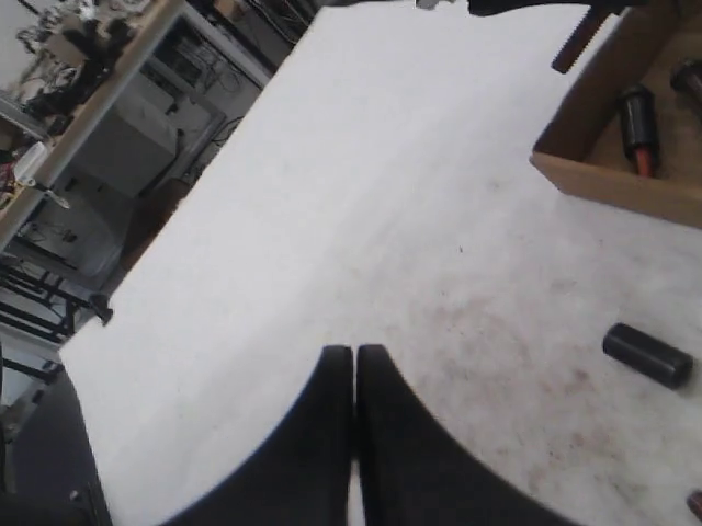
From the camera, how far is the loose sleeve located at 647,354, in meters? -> 0.240
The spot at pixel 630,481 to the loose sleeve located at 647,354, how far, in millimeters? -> 55
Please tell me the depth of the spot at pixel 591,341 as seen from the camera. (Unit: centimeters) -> 27.4
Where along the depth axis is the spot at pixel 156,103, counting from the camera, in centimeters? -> 317.8
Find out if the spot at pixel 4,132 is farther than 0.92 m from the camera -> Yes
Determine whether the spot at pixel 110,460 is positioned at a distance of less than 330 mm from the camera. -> No
